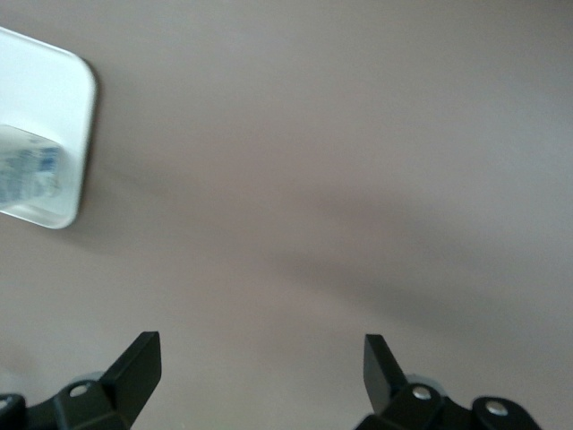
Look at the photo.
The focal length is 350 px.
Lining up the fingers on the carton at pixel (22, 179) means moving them 11.4 inches to the left and 2.9 inches up.
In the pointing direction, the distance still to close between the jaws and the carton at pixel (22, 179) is 9.4 inches.
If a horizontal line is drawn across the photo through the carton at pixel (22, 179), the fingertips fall below it.
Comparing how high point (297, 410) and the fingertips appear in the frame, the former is lower.
